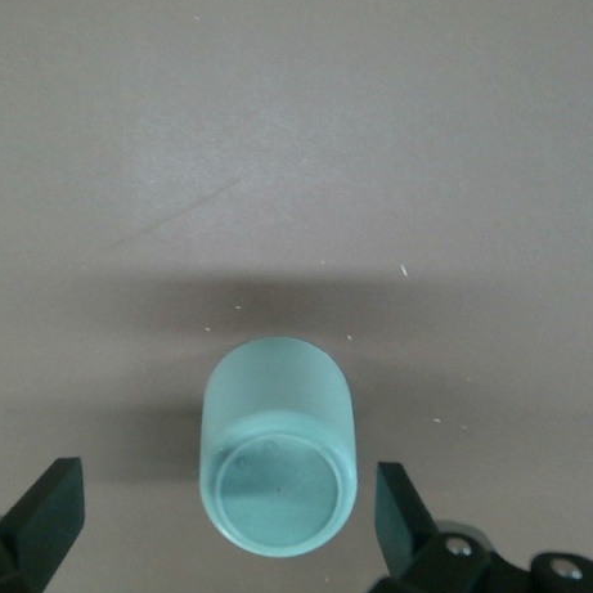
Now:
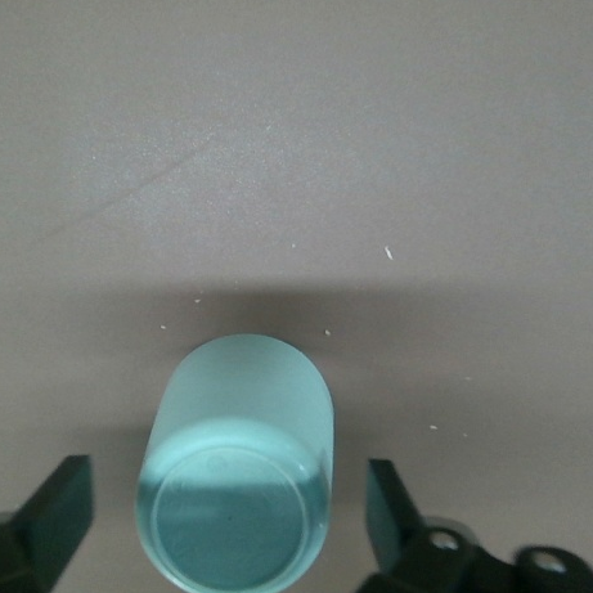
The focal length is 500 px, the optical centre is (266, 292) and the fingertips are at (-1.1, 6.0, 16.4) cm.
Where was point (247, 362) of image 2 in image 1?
[285, 362]
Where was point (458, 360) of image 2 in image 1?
[460, 363]
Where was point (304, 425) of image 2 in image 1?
[336, 416]
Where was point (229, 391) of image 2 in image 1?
[275, 388]
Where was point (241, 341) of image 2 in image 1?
[277, 343]
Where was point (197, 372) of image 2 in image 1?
[243, 370]
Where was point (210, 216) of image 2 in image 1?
[251, 235]
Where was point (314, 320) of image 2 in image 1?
[338, 326]
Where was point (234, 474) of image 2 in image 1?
[283, 455]
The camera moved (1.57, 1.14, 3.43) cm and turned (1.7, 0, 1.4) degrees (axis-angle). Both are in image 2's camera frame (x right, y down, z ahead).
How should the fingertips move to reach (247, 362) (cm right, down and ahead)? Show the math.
Same point in image 1: (285, 362)
Lens distortion: small
With the camera's turn undone = (285, 362) rotated by (-1.7, 0, -1.4) degrees = (287, 377)
Parallax in x = 287 - 247 = 40 px
Pixels from centre = 287 - 266 = 21 px
Depth = (focal length * move right - pixels from centre * move ahead) / parallax = (500 * 1.57 - 21 * 3.43) / 40 = (785 - 72.03) / 40 = 712.97 / 40 = 17.8 cm
Right of the camera = (x - centre x) * depth / focal length = (247 - 266) * 17.8 / 500 = -0.7 cm
Down from the camera = (y - centre y) * depth / focal length = (362 - 292) * 17.8 / 500 = 2.5 cm
Offset = (right, down, depth) - fingertips = (-0.7, 2.5, 17.8) - (-1.1, 6.0, 16.4) = (0.4, -3.5, 1.4) cm
Between the fingers? no
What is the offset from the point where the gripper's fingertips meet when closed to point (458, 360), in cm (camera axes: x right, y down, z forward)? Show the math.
Same point in image 1: (460, 363)
Lens distortion: small
With the camera's turn undone = (460, 363) rotated by (-1.7, 0, -1.4) degrees = (463, 373)
Parallax in y = 373 - 360 = 13 px
Pixels from centre = 373 - 292 = 81 px
Depth = (focal length * move down - pixels from centre * move ahead) / parallax = (500 * 1.14 - 81 * 3.43) / 13 = (570 - 277.83) / 13 = 292.17 / 13 = 22.5 cm
Right of the camera = (x - centre x) * depth / focal length = (458 - 266) * 22.5 / 500 = 8.6 cm
Down from the camera = (y - centre y) * depth / focal length = (360 - 292) * 22.5 / 500 = 3.1 cm
Offset = (right, down, depth) - fingertips = (8.6, 3.1, 22.5) - (-1.1, 6.0, 16.4) = (9.7, -2.9, 6.1) cm
Between the fingers? no
